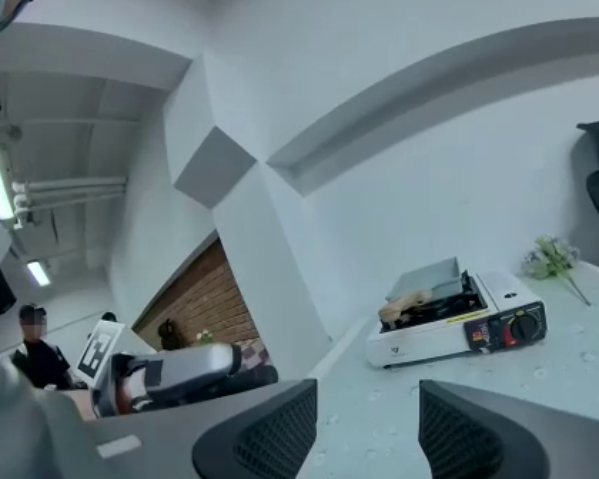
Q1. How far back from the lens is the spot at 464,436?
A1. I'd say 4.1 cm.

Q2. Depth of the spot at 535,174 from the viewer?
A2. The camera is 41.0 cm from the spot at 535,174.

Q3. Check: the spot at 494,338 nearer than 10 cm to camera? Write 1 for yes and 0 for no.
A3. 0

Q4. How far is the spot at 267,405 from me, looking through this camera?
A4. Around 7.3 cm.

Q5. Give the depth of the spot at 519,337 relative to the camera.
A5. The spot at 519,337 sits about 19.3 cm away.

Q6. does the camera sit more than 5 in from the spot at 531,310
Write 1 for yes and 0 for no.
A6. 1

